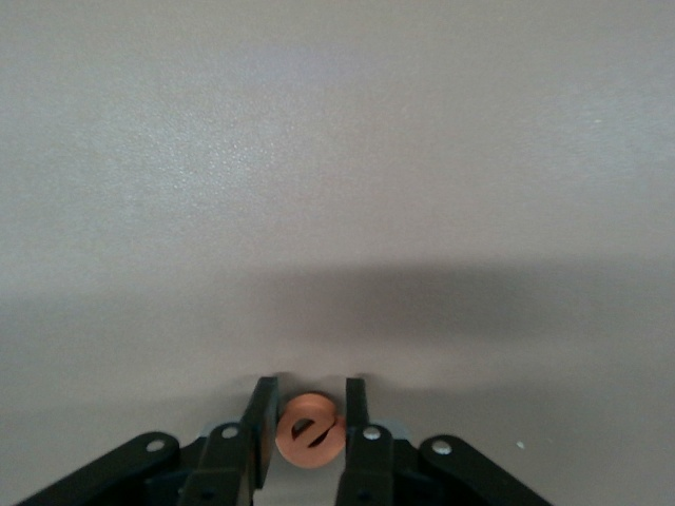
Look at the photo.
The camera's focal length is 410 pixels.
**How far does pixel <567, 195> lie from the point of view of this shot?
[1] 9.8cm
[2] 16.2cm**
2

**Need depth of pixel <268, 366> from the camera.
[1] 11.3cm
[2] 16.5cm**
2

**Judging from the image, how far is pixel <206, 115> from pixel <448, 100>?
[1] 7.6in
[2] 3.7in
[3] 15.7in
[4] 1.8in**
2

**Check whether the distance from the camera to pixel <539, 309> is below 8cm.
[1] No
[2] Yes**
1

